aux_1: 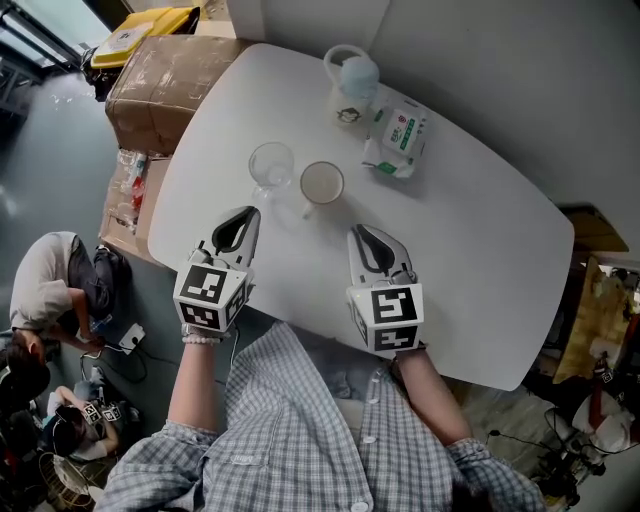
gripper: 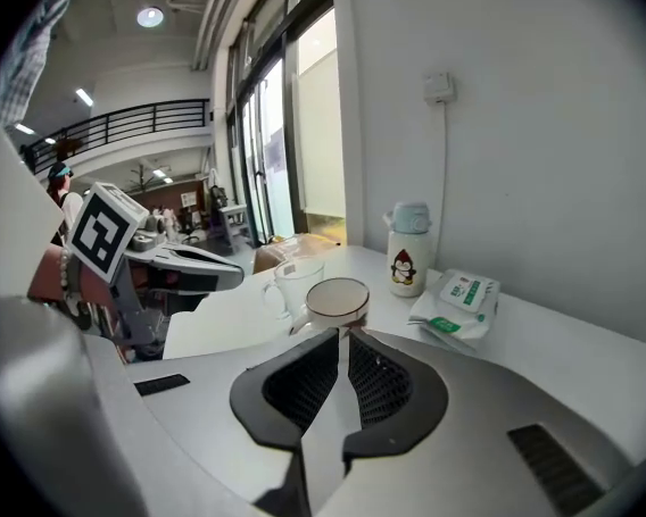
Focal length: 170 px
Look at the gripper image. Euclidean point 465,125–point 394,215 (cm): 33.2
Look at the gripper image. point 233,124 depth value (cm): 246.4
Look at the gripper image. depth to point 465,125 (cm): 26.7
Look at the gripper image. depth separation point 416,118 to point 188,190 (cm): 305.7
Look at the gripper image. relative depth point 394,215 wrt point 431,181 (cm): -10.2
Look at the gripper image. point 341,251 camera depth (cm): 59.9
